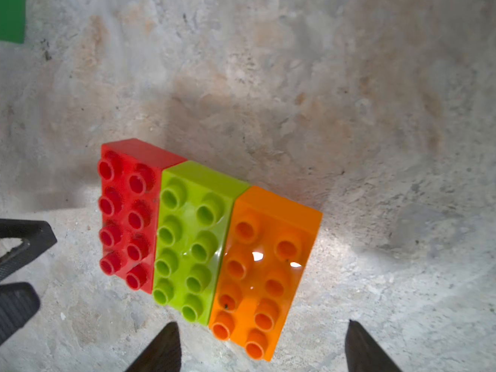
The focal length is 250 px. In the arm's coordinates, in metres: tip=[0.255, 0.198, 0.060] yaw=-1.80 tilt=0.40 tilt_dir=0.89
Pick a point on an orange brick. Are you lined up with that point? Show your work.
Orange brick: at (274, 226)
Going straight down, the gripper lands at: (265, 324)
Offset right in the image: about 0.002 m
Offset up in the image: about 0.037 m
Image right, in the arm's axes = (cos(yaw), sin(yaw)) = (cos(-1.80), sin(-1.80)) = (-0.227, -0.974)
Image up, in the arm's axes = (-sin(yaw), cos(yaw)) = (0.974, -0.227)
Move = offset right * image right + offset up * image up = 0.002 * (-0.227, -0.974) + 0.037 * (0.974, -0.227) = (0.036, -0.010) m
Goal = tip + move = (0.255, 0.198) + (0.036, -0.010) = (0.291, 0.188) m
Length of the move = sqrt(0.036^2 + (-0.010)^2) = 0.037 m
Lined up (within 0.02 m)? 0.037 >= 0.02, so no
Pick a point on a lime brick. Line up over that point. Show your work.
Lime brick: at (199, 193)
Going straight down, the gripper lands at: (265, 324)
Offset right in the image: about -0.028 m
Offset up in the image: about 0.046 m
Image right, in the arm's axes = (cos(yaw), sin(yaw)) = (cos(-1.80), sin(-1.80)) = (-0.227, -0.974)
Image up, in the arm's axes = (-sin(yaw), cos(yaw)) = (0.974, -0.227)
Move = offset right * image right + offset up * image up = -0.028 * (-0.227, -0.974) + 0.046 * (0.974, -0.227) = (0.051, 0.017) m
Goal = tip + move = (0.255, 0.198) + (0.051, 0.017) = (0.306, 0.215) m
Length of the move = sqrt(0.051^2 + 0.017^2) = 0.054 m
Lined up already (within 0.02 m)? 0.054 >= 0.02, so no
